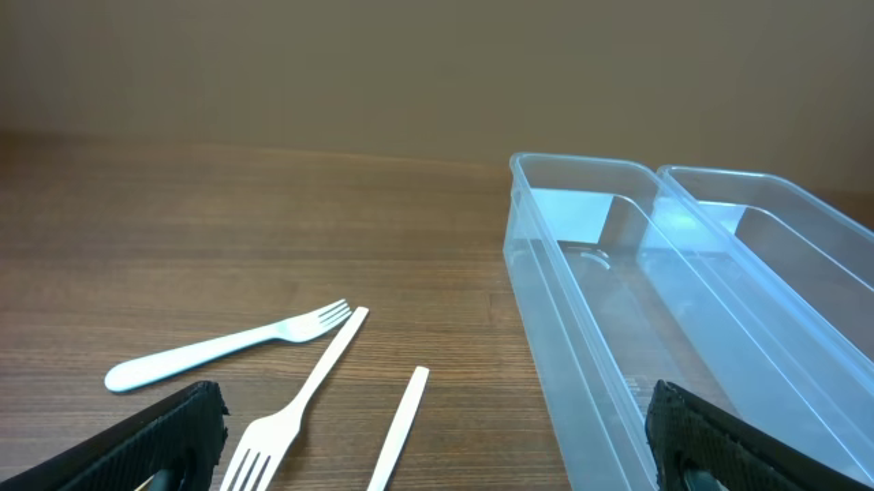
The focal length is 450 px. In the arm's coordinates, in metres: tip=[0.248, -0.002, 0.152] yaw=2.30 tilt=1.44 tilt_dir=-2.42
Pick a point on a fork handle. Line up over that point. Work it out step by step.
Fork handle: pixel (144, 370)
Going straight down, the gripper lands: below the image
Gap right in the image ≈ -0.173 m
Gap up in the image ≈ 0.129 m
Image right, in the arm's axes = (cos(yaw), sin(yaw)) = (cos(2.30), sin(2.30)) = (-0.666, 0.746)
Image up, in the arm's axes = (-sin(yaw), cos(yaw)) = (-0.746, -0.666)
Move = gap right * image right + gap up * image up = -0.173 * (-0.666, 0.746) + 0.129 * (-0.746, -0.666) = (0.019, -0.215) m
Target = tip + move = (0.248, -0.002) + (0.019, -0.215) = (0.267, -0.217) m
Length of the move = sqrt(0.019^2 + (-0.215)^2) = 0.216 m
Lined up before the move (within 0.02 m)? 0.216 >= 0.02, so no
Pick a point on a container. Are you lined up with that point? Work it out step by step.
Container: pixel (630, 270)
Going straight down, the gripper lands: below the image
Gap right in the image ≈ 0.207 m
Gap up in the image ≈ 0.290 m
Image right, in the arm's axes = (cos(yaw), sin(yaw)) = (cos(2.30), sin(2.30)) = (-0.666, 0.746)
Image up, in the arm's axes = (-sin(yaw), cos(yaw)) = (-0.746, -0.666)
Move = gap right * image right + gap up * image up = 0.207 * (-0.666, 0.746) + 0.290 * (-0.746, -0.666) = (-0.354, -0.039) m
Target = tip + move = (0.248, -0.002) + (-0.354, -0.039) = (-0.106, -0.041) m
Length of the move = sqrt((-0.354)^2 + (-0.039)^2) = 0.356 m
Lined up (within 0.02 m)? 0.356 >= 0.02, so no
